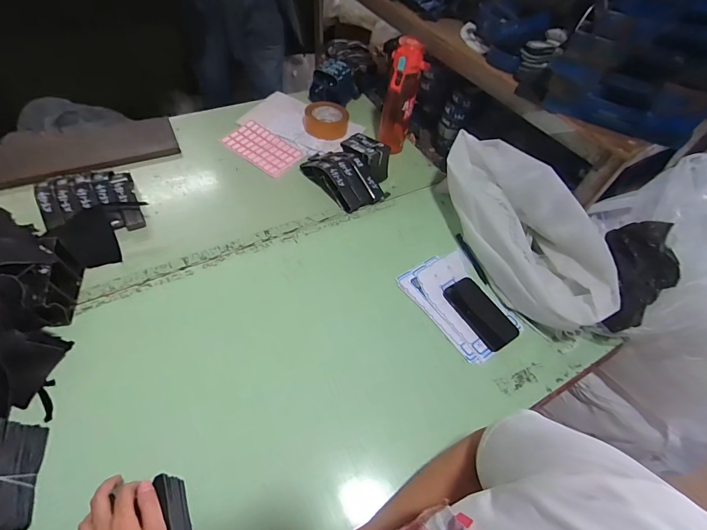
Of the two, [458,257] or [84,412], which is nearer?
[84,412]

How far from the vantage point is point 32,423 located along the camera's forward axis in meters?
0.512

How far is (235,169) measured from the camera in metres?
0.876

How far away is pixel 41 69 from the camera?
5.328ft

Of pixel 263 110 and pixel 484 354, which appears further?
pixel 263 110

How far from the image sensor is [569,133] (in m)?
0.635

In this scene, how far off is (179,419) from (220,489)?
0.123m

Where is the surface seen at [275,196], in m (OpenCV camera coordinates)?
(-0.185, -0.162, 0.833)

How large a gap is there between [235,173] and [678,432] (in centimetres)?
111.3

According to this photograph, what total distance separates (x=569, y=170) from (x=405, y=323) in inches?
18.65

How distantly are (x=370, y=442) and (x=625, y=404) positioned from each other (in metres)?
0.587

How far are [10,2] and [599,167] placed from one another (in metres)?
2.196

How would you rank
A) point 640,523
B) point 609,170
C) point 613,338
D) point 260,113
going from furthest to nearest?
point 260,113
point 613,338
point 609,170
point 640,523

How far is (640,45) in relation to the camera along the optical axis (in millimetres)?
551

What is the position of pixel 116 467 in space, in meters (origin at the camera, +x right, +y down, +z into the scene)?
(-0.340, 0.291, 0.504)

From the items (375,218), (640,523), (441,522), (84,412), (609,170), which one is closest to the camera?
(640,523)

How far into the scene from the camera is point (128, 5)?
5.097ft

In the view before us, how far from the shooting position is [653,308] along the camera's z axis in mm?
595

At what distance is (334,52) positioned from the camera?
1.259 metres

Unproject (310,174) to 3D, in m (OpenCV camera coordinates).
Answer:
(-0.108, -0.224, 0.873)

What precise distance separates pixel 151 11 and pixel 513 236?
186.0 cm

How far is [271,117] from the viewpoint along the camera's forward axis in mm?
987

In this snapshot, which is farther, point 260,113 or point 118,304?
point 260,113
